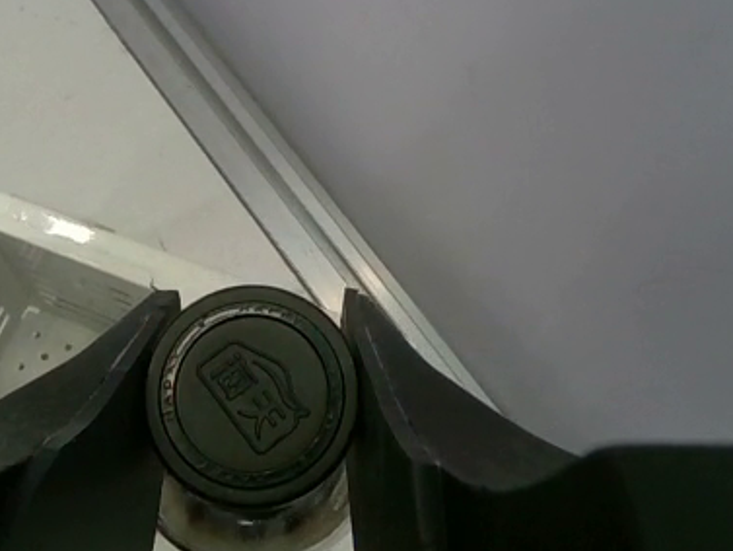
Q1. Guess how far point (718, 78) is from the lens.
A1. Around 254 mm.

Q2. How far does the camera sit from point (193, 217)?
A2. Point (193, 217) sits about 440 mm away.

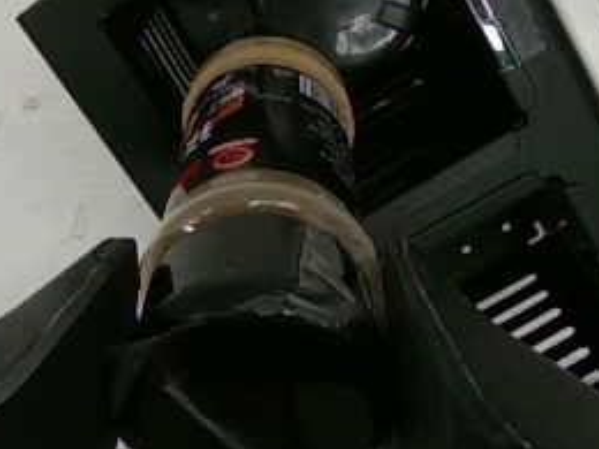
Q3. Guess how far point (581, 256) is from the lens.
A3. Around 241 mm.

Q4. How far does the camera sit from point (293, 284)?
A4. Point (293, 284) sits about 124 mm away.

